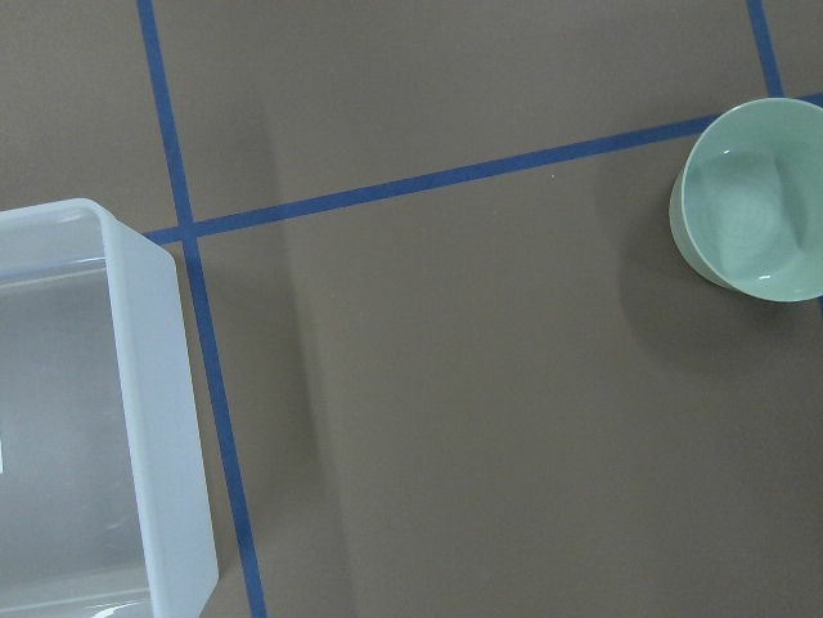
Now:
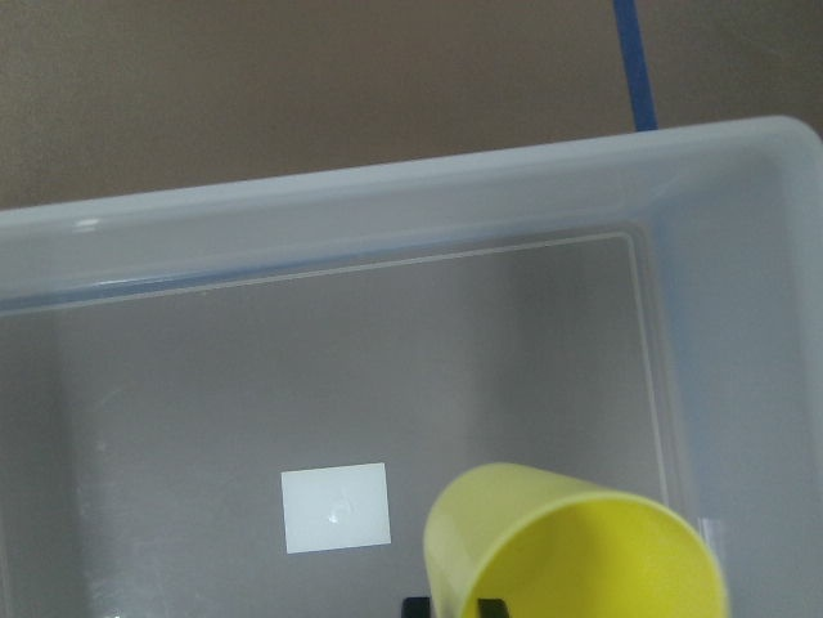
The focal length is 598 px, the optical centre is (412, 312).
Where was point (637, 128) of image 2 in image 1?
[173, 188]
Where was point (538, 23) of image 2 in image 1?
[106, 120]
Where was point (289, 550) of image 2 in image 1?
out of view
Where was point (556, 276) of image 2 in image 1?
hidden
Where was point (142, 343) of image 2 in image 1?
out of view
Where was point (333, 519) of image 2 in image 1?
out of view
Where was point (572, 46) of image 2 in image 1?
[129, 135]
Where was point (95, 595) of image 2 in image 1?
out of view
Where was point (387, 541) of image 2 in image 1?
[3, 473]
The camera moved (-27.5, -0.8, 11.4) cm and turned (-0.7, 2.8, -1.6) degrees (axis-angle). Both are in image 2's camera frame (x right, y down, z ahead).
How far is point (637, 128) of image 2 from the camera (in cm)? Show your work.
Match in image 1: (173, 188)
Lens distortion: small
With the camera's turn undone = (173, 188) rotated by (0.7, -2.8, 1.6) degrees = (141, 170)
Disparity in x = 141 - 637 = -496 px
Pixels from centre = 141 - 412 = -271 px
Depth = (focal length · move right - pixels from centre · move ahead) / disparity = (598 · (-27.5) - (-271) · 11.4) / (-496) = (-16445 - (-3089.4)) / (-496) = -13355.6 / (-496) = 26.9 cm
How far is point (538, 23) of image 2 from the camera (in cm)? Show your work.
Match in image 1: (106, 120)
Lens distortion: small
With the camera's turn undone = (106, 120) rotated by (0.7, -2.8, 1.6) degrees = (73, 97)
Disparity in x = 73 - 538 = -465 px
Pixels from centre = 73 - 412 = -339 px
Depth = (focal length · move right - pixels from centre · move ahead) / disparity = (598 · (-27.5) - (-339) · 11.4) / (-465) = (-16445 - (-3864.6)) / (-465) = -12580.4 / (-465) = 27.1 cm
